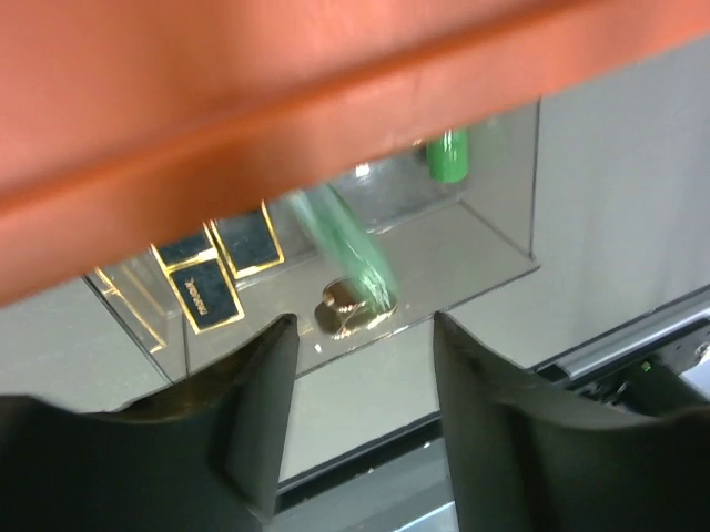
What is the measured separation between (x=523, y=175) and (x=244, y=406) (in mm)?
221

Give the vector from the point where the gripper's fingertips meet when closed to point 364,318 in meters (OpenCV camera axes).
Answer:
(0.001, 0.004, 0.048)

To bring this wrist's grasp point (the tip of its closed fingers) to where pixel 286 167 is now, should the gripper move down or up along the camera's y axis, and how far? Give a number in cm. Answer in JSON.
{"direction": "up", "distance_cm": 2.9}

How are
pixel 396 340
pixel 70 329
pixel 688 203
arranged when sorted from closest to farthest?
pixel 70 329 < pixel 396 340 < pixel 688 203

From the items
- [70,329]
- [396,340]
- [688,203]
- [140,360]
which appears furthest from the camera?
[688,203]

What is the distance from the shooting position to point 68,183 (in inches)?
1.52

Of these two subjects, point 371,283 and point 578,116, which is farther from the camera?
point 578,116

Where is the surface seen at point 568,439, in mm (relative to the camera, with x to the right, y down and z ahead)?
(22, 18, 45)

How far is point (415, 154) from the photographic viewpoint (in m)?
0.22

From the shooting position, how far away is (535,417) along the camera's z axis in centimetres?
6.2

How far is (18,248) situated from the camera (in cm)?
3.9

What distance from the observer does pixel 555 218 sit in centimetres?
28.2

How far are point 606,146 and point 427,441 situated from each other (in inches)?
10.60

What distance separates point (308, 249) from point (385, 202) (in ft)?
0.15

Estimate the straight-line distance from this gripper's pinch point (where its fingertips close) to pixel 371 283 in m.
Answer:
0.06

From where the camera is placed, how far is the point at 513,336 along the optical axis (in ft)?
1.11

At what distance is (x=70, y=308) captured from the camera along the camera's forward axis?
0.20 m

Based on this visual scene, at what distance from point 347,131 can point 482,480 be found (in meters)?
0.07

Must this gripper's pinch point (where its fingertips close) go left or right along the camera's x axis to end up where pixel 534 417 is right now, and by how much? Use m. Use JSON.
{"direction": "right", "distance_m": 0.024}

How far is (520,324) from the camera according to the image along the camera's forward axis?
0.33m

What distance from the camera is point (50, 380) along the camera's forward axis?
21.2 centimetres

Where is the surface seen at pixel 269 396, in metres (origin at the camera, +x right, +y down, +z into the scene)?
(-0.021, 0.030, 0.101)

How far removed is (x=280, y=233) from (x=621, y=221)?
24.7 centimetres

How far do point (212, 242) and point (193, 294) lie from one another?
0.03m

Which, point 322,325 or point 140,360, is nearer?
point 322,325

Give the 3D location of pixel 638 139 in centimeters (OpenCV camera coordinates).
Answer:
(17.5, -8.0, 26.9)

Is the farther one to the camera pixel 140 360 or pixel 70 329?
pixel 140 360
